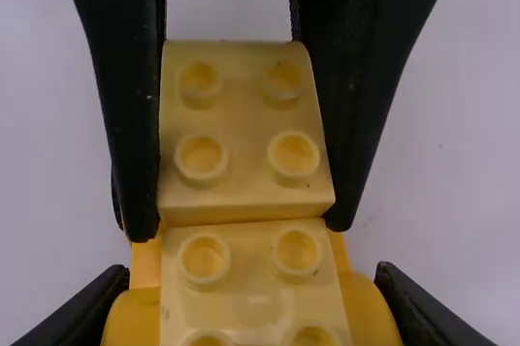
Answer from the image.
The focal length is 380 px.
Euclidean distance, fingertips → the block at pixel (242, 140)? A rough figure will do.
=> approx. 4 centimetres
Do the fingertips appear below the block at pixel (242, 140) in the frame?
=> yes
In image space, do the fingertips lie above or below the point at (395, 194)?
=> below
